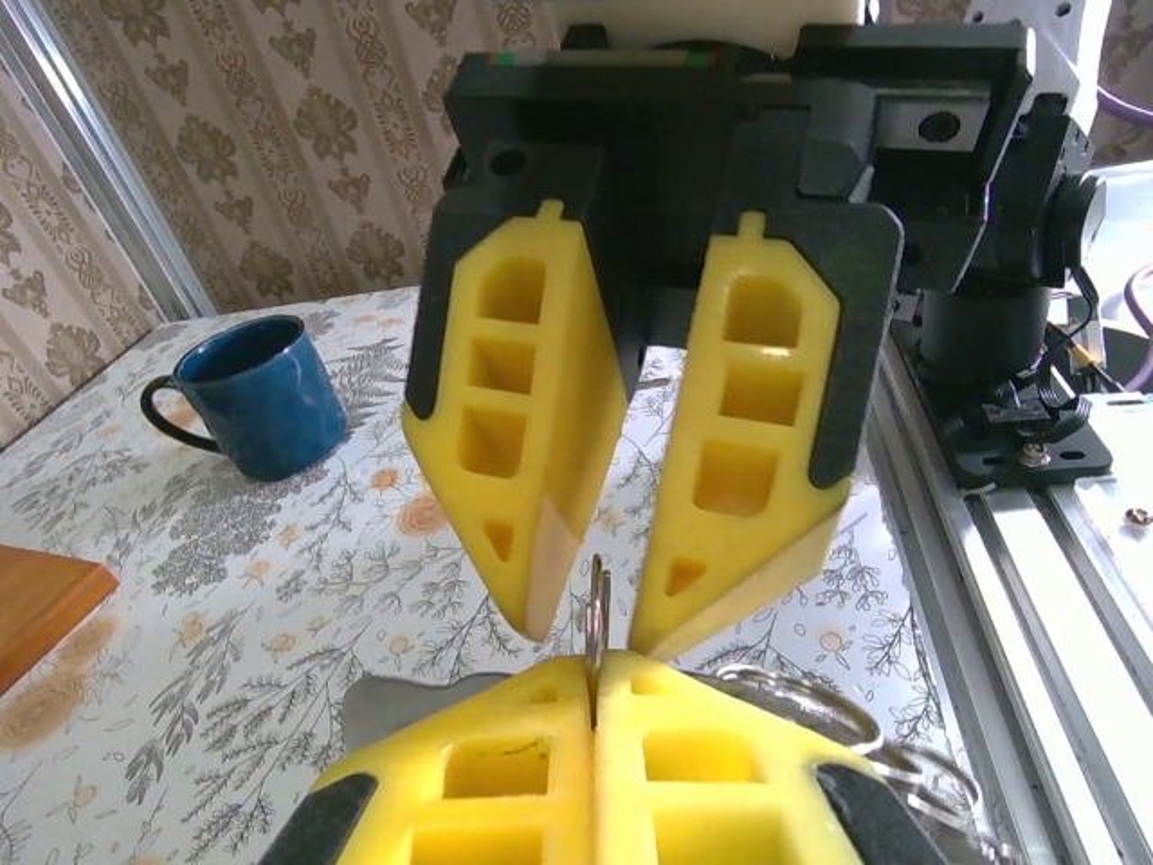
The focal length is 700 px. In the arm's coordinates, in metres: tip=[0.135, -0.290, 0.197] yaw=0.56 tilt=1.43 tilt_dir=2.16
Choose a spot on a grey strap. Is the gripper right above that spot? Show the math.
Grey strap: pixel (388, 707)
Spot straight below the gripper: below the image
Offset right in the image ~ -0.130 m
Offset up in the image ~ 0.131 m
Image right, in the arm's axes = (cos(yaw), sin(yaw)) = (cos(0.56), sin(0.56)) = (0.847, 0.531)
Image up, in the arm's axes = (-sin(yaw), cos(yaw)) = (-0.531, 0.847)
Move = offset right * image right + offset up * image up = -0.130 * (0.847, 0.531) + 0.131 * (-0.531, 0.847) = (-0.180, 0.042) m
Target = tip + move = (0.135, -0.290) + (-0.180, 0.042) = (-0.045, -0.248) m
Distance to move = sqrt((-0.180)**2 + 0.042**2) = 0.185 m
Lined up (within 0.02 m)? 0.185 >= 0.02, so no
